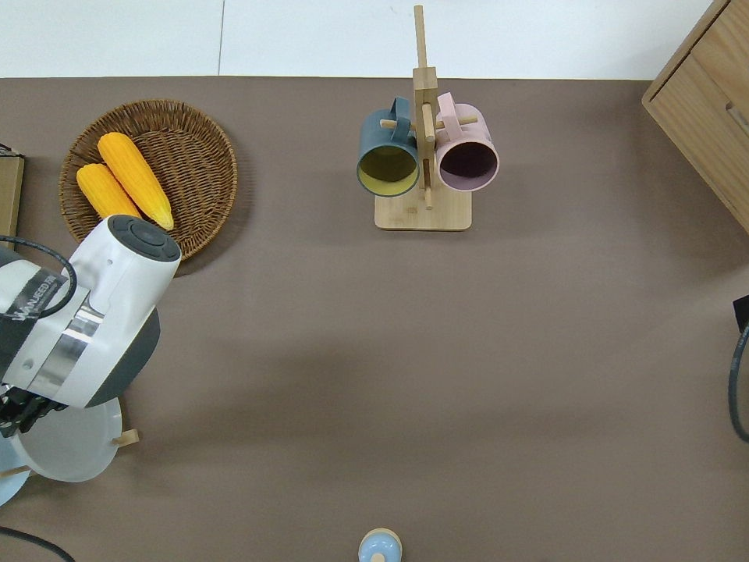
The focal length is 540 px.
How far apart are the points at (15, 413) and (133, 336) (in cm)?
27.9
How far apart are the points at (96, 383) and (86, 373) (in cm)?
1.2
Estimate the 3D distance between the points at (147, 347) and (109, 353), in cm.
3.7
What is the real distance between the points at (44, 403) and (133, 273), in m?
0.28
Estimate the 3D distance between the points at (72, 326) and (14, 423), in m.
0.30
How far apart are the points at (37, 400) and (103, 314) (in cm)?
24.1
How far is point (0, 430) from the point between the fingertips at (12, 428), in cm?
2.3
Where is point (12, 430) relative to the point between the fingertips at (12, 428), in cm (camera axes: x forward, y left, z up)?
-1.9, -1.6, 0.3
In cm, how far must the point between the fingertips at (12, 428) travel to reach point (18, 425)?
3.6
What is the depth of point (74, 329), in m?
0.44
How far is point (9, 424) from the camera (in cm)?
63.2
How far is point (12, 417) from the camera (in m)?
0.62
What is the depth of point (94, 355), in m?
0.45
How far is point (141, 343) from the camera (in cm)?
47.9
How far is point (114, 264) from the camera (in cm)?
47.9
